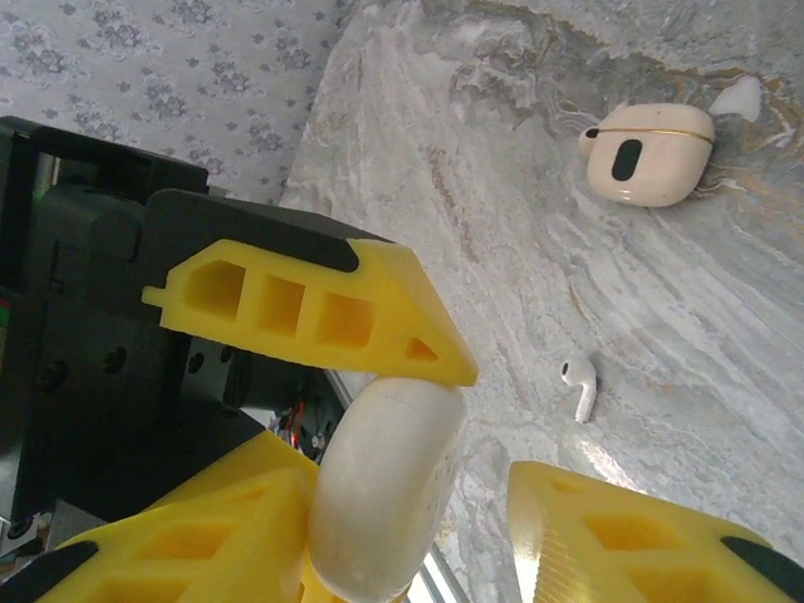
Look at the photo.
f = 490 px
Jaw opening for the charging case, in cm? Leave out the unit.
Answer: 5.5
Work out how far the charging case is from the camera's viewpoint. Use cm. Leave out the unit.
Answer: 21.3
